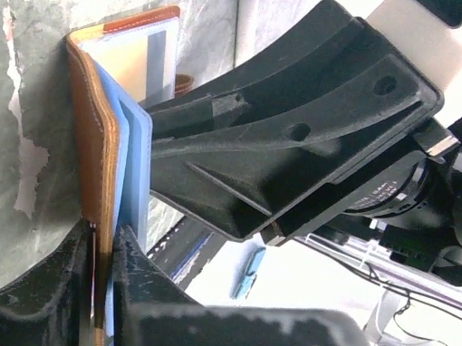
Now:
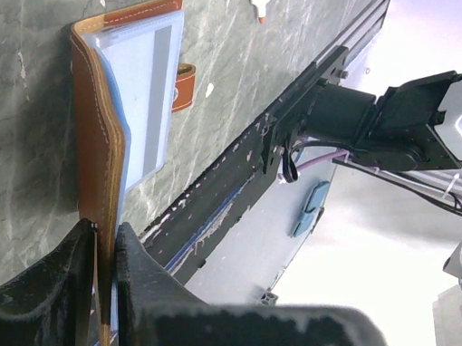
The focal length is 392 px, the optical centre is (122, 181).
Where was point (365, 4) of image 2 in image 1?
hidden
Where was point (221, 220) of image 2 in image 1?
[189, 268]
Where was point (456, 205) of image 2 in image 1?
[370, 273]
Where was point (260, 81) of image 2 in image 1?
hidden
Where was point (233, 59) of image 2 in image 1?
hidden
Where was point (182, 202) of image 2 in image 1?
[163, 244]
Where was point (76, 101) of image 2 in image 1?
hidden
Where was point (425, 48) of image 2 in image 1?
hidden
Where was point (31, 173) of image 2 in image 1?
[65, 187]
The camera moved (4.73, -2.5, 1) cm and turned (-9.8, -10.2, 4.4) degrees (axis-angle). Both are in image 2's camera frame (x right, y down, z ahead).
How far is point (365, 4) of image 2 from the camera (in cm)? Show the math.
Same point in image 1: hidden, so can't triangulate
Depth by eye ≈ 50.2 cm
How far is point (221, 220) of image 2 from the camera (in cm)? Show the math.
Same point in image 1: (189, 268)
Lens distortion: small
With the camera's turn undone = (189, 268) rotated by (9.8, 10.2, -4.4) degrees = (266, 194)
Shift in x = 266 - 221 = 45 px
Pixels from centre = 266 - 122 = 144 px
Depth = (focal length * move right - pixels from centre * move ahead) / shift = (392 * 4.73 - 144 * 1) / 45 = (1854.16 - 144) / 45 = 1710.16 / 45 = 38.0 cm
